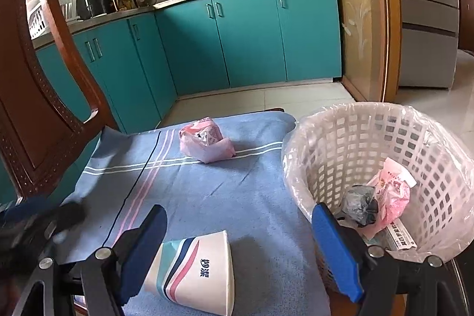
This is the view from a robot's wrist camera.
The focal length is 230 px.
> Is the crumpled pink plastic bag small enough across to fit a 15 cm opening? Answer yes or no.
yes
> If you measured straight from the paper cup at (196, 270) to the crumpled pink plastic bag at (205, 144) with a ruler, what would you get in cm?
18.2
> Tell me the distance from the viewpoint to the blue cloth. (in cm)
30.0
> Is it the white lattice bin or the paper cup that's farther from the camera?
white lattice bin
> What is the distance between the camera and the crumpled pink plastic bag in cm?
32.0
